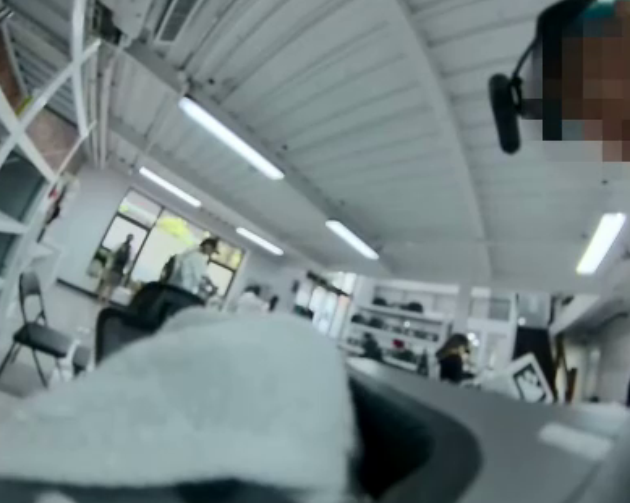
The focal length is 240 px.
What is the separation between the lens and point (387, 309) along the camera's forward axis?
418.7 cm

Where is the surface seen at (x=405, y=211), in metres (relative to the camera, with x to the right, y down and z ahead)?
(1.137, -0.504, 2.920)

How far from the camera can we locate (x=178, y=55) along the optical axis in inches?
64.39

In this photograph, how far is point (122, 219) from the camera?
4.465 metres

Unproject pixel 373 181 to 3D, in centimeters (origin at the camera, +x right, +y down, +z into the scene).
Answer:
(65.2, -77.8, 261.6)

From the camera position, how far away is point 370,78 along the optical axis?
4.912ft

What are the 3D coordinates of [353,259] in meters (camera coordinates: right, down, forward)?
(0.822, 0.174, 5.110)

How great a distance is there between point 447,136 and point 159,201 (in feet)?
18.859

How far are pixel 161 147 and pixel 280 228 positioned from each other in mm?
2654

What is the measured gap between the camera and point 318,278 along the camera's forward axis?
520.0 centimetres

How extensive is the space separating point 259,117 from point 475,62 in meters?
1.893

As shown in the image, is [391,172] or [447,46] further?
[391,172]

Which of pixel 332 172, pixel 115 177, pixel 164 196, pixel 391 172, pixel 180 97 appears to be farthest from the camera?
pixel 164 196

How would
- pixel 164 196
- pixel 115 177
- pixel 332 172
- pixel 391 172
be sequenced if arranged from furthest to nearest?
pixel 164 196, pixel 115 177, pixel 332 172, pixel 391 172

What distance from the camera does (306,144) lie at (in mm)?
2394

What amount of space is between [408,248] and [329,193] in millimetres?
1553

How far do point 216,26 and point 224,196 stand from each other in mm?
2956

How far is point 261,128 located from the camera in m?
2.349

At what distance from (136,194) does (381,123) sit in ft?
17.532

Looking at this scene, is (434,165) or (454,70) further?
(434,165)

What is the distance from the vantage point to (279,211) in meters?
4.149

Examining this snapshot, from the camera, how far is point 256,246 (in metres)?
5.482

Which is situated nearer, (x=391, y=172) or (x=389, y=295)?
(x=391, y=172)
